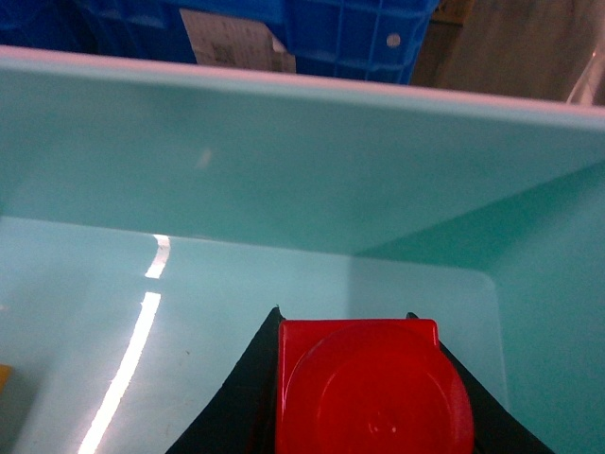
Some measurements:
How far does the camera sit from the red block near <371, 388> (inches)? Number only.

2.5

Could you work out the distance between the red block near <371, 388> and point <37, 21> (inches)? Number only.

16.4

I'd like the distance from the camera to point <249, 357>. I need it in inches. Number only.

3.0

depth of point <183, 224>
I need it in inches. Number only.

7.2

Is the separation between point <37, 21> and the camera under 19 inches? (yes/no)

Yes.

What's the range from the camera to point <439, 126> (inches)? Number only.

4.3

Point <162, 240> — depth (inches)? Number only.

7.7

